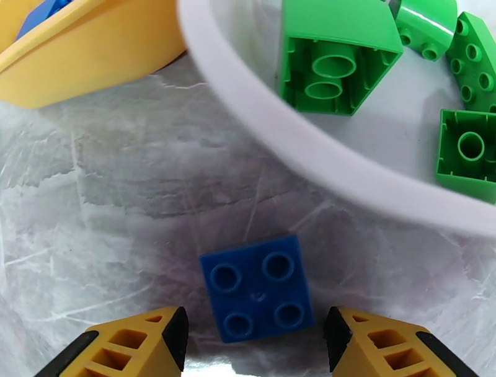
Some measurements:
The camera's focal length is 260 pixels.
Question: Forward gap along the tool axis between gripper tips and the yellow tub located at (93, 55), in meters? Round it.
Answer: Approx. 0.03 m.

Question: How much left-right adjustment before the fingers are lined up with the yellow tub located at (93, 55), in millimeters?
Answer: Left by 60 mm.

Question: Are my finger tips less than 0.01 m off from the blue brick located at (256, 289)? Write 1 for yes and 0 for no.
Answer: 0

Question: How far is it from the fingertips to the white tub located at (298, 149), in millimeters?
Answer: Approx. 78 mm.

